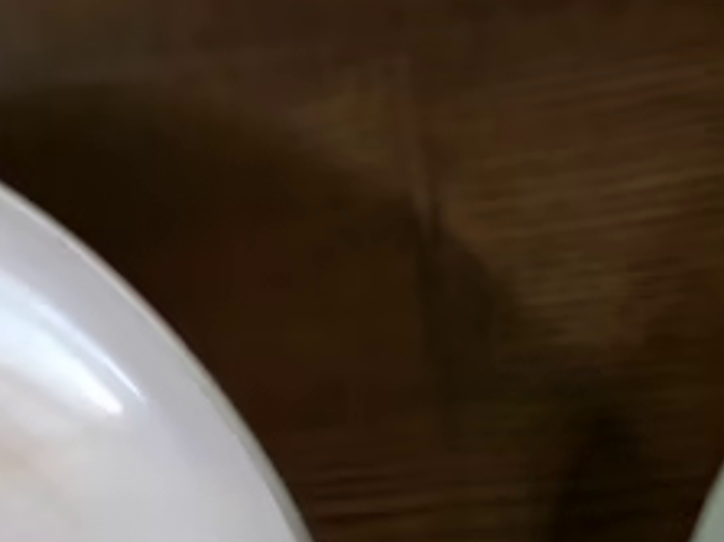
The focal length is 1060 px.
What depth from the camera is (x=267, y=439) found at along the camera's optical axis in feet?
0.56

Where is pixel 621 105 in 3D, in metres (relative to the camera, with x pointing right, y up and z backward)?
(0.040, 0.025, -0.168)

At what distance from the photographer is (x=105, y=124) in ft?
0.55

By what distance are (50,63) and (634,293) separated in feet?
0.33

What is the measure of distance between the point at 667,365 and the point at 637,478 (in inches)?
0.73

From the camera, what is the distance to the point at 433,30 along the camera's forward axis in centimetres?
16.8

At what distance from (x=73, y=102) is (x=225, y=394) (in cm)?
5.3

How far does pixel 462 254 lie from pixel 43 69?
0.07 meters

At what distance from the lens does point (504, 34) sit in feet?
0.55

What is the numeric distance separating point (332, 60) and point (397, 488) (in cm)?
6.9

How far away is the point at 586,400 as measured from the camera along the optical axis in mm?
169

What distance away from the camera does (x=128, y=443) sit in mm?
153

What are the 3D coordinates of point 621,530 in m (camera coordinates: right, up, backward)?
(0.041, -0.042, -0.170)

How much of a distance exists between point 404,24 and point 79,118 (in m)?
0.05

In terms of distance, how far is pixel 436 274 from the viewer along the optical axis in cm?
16.9

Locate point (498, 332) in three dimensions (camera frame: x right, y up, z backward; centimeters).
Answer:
(2.1, -1.0, -16.9)

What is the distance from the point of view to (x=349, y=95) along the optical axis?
0.17 meters

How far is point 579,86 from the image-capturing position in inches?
6.61
